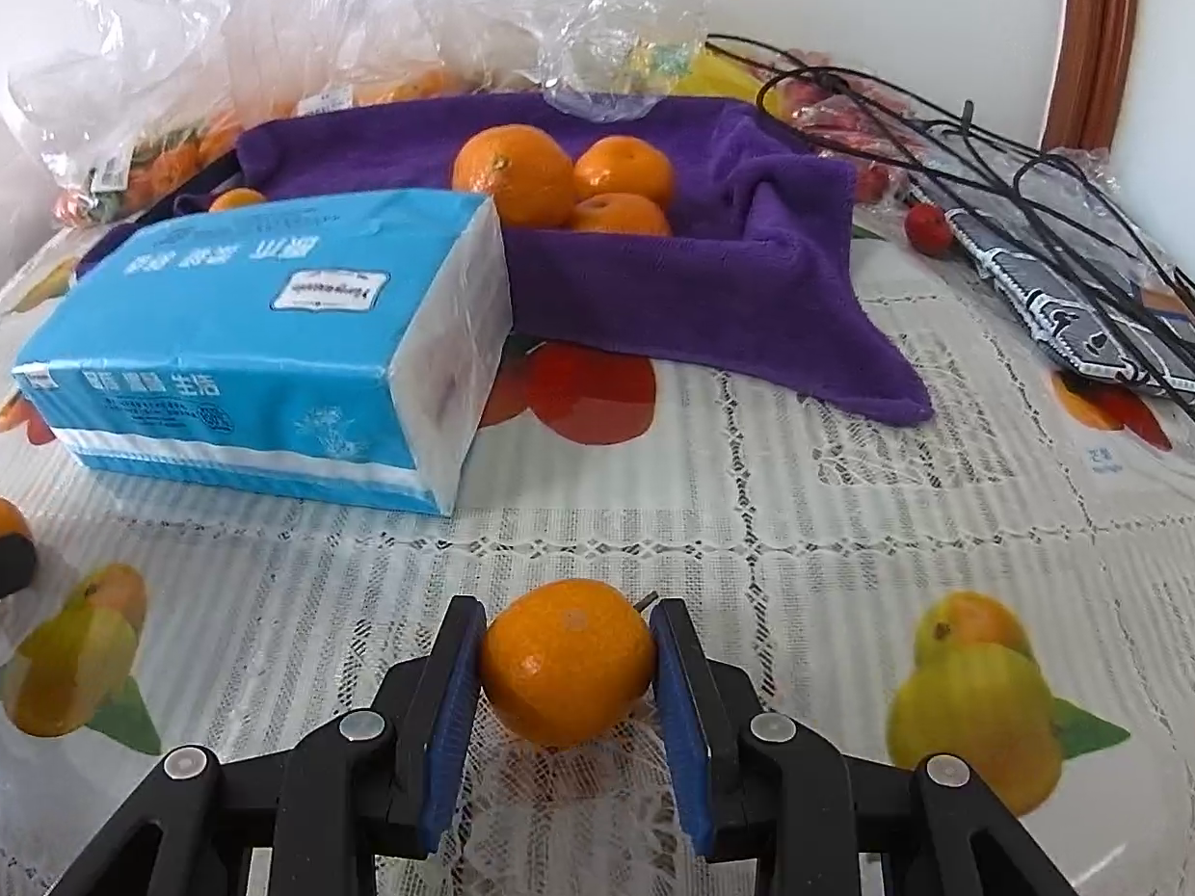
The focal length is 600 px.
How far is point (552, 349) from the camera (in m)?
0.198
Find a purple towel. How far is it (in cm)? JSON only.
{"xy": [711, 291], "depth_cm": 17.5}
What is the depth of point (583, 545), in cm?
14.7
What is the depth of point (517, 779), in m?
0.108
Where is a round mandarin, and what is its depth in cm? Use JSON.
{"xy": [569, 662], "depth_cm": 9.5}
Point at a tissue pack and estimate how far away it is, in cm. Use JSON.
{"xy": [287, 349], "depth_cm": 11.6}
